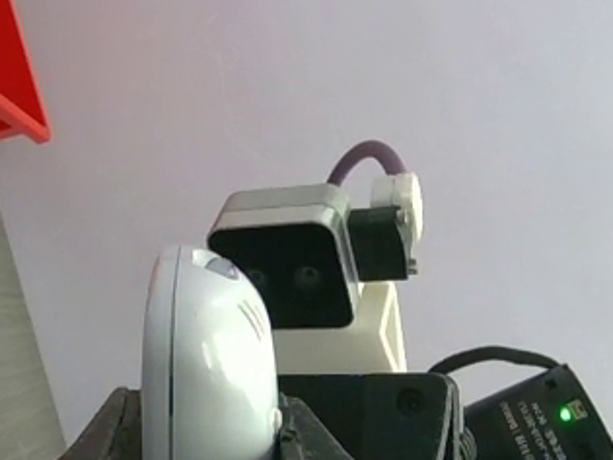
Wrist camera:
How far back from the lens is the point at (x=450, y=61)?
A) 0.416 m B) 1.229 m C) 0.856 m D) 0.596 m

C

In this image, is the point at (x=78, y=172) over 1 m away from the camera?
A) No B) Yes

A

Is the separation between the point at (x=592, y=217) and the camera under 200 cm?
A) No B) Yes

B

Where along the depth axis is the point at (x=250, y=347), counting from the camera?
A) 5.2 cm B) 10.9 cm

B

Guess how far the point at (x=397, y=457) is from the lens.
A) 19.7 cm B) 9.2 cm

A

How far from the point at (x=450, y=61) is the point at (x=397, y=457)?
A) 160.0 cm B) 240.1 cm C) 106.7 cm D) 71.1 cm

D

